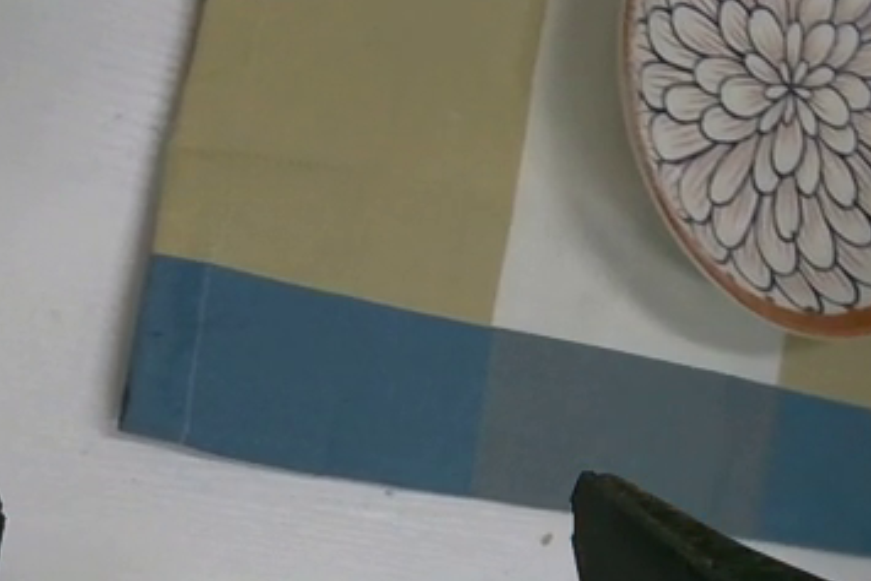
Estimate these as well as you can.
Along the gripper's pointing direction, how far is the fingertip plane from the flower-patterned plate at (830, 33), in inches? roughly 11.0 inches
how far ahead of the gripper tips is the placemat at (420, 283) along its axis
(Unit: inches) roughly 6.6 inches
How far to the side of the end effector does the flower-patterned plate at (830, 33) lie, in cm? 21.7 centimetres to the right
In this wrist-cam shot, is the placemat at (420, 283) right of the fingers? yes
